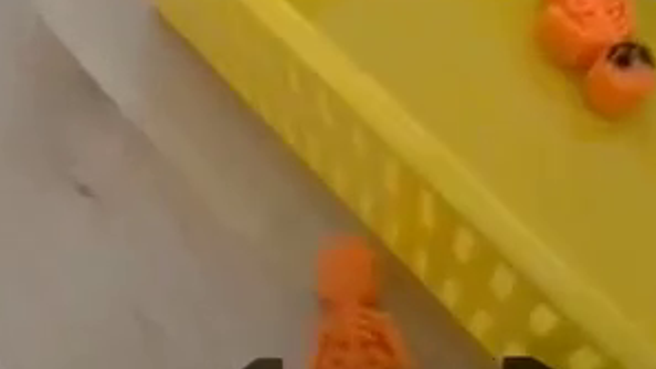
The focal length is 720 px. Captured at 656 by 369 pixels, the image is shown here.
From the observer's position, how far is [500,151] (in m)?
0.147

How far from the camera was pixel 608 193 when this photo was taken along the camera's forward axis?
14.2 cm

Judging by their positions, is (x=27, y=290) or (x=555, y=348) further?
(x=27, y=290)

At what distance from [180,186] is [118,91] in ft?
0.086

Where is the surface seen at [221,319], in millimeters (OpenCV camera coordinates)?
(-21, 26, 138)

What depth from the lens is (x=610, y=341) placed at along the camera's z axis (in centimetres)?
7.7

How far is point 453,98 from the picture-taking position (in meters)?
0.153

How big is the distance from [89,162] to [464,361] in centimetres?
8.6

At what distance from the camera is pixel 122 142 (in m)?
0.151

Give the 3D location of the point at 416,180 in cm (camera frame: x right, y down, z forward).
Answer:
(1.1, 0.0, 9.0)

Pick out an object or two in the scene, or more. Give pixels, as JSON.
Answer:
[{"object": "yellow basket", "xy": [582, 281]}]

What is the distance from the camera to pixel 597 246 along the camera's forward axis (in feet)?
0.449

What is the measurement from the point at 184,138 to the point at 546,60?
78 millimetres

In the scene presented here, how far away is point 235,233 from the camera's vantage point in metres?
0.143

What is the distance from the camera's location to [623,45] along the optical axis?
147 mm

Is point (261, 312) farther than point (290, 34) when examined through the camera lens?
Yes

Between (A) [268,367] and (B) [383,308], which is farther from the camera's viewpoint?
(B) [383,308]

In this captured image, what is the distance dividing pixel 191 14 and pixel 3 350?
7.3cm
